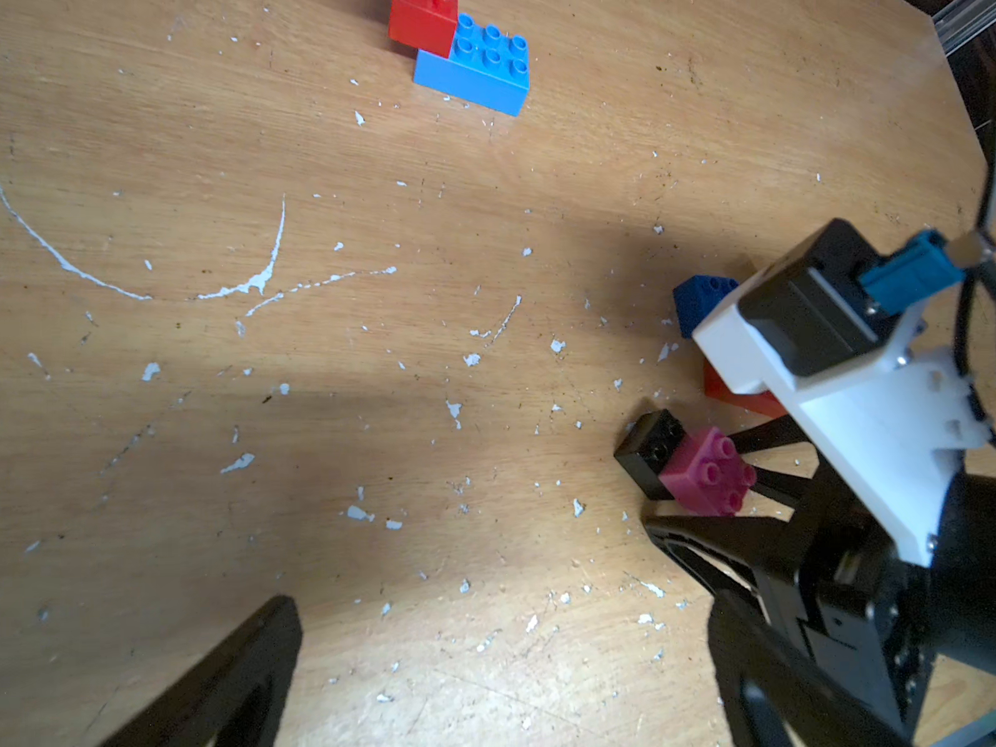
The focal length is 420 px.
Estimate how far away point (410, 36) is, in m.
0.21
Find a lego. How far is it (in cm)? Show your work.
Pixel: (707, 477)
Endpoints: (684, 506), (734, 447)
Span in the image = √((734 − 684)² + (506 − 447)²) = 77 px
Real span ≈ 3.7 cm
Distance from the camera = focal length × real span / span in the image = 420 × 3.7 / 77 = 20.2 cm
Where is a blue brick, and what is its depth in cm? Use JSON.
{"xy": [482, 73], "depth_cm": 23.1}
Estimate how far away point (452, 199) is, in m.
0.23
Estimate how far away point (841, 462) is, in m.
0.13
